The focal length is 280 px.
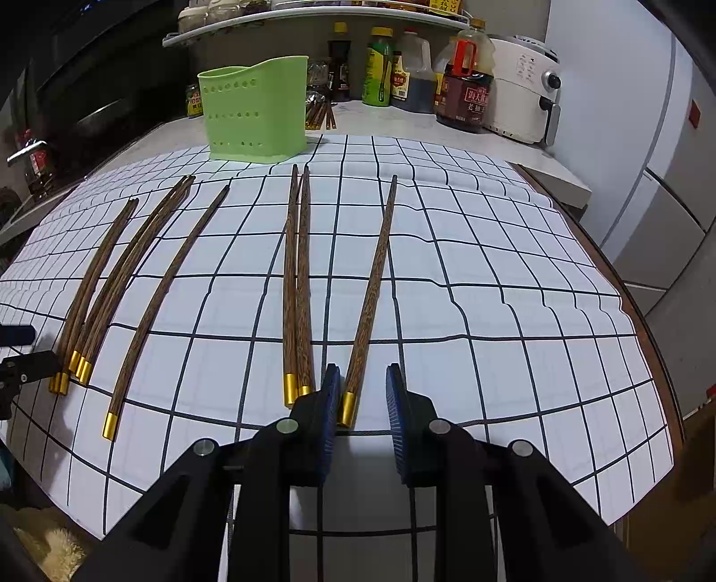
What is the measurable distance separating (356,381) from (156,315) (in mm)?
137

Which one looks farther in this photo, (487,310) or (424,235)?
(424,235)

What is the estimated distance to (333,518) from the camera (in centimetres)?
9.1

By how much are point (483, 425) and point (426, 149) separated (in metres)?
0.388

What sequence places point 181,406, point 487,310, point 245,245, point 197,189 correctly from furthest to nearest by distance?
point 197,189 > point 245,245 > point 487,310 > point 181,406

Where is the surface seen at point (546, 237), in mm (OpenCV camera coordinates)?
(196, -73, 239)

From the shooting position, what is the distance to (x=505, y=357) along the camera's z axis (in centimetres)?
14.3

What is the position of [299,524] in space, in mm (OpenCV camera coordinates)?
(-26, 93, 88)

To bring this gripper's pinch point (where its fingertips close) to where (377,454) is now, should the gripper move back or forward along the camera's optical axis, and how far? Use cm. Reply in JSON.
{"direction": "back", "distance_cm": 1.9}

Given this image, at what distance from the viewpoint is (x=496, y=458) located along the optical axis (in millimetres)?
65

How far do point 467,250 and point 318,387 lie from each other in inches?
6.08

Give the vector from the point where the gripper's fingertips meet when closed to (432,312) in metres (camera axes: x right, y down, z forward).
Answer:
(0.041, -0.033, 0.032)

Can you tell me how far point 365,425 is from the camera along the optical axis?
0.118 metres

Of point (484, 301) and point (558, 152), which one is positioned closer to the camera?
point (484, 301)

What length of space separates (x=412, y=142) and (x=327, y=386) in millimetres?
416

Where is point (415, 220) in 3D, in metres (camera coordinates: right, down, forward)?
(0.045, -0.073, 0.225)

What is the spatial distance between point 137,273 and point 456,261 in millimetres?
252

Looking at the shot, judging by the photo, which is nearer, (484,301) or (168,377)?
(168,377)

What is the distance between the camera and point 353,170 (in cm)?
27.9

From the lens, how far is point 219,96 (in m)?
0.233

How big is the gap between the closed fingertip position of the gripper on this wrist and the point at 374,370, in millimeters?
9

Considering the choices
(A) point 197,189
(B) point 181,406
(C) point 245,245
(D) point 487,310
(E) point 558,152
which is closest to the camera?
(B) point 181,406

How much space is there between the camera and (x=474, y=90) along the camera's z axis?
41.9 centimetres

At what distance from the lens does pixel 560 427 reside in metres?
0.117

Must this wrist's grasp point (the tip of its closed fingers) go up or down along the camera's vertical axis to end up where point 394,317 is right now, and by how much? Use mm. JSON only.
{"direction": "up", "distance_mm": 30}

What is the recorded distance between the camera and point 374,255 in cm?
18.9

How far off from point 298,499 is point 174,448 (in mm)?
67
